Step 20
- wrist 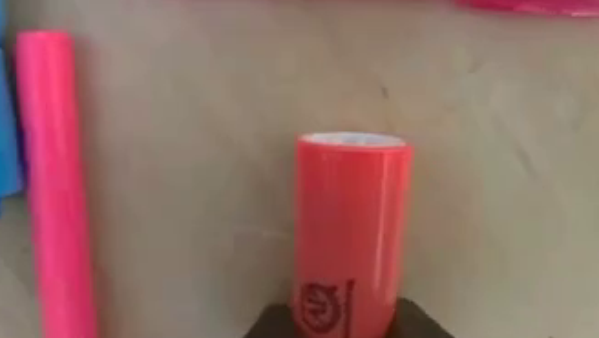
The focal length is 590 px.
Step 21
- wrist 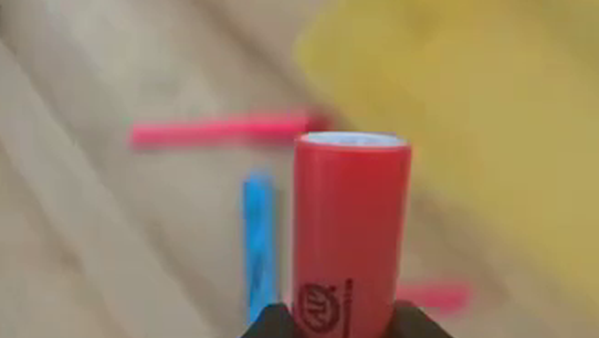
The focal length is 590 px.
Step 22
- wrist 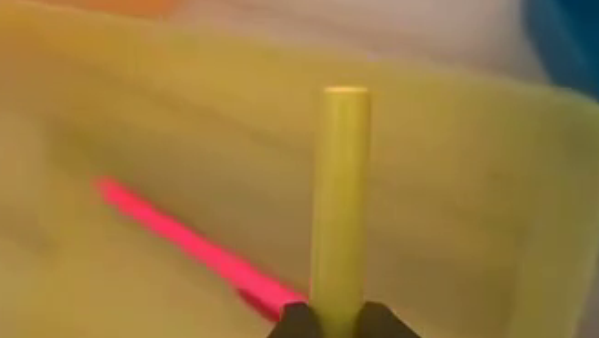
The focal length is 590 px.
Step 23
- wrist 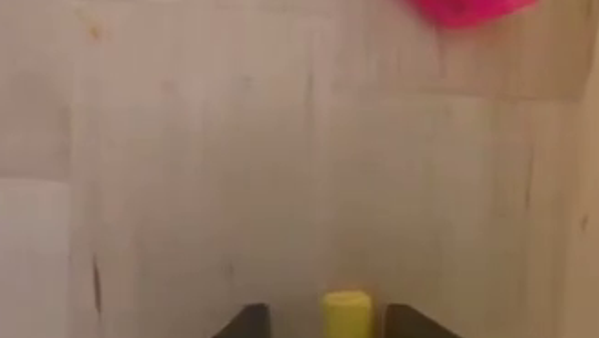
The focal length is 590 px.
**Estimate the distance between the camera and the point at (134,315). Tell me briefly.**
Close to 10.7 centimetres.

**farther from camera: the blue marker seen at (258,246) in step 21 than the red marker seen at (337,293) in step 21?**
Yes

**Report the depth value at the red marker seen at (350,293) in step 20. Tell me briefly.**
Looks like 9.3 centimetres.

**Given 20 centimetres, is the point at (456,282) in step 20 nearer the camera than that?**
Yes

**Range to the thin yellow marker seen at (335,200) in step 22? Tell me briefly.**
Depth: 10.2 centimetres.

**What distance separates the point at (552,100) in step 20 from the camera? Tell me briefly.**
Maybe 10.0 centimetres.

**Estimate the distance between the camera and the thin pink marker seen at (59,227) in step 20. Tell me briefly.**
9.9 centimetres from the camera.

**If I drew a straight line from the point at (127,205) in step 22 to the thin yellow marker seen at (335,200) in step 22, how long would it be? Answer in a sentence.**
It's about 20.9 centimetres.

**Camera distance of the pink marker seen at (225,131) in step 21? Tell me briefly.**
Depth: 37.9 centimetres.

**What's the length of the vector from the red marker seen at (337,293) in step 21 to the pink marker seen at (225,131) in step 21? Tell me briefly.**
Around 29.4 centimetres.

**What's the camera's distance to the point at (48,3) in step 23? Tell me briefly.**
Estimated at 10.6 centimetres.

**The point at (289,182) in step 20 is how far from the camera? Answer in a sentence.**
That's 10.3 centimetres.

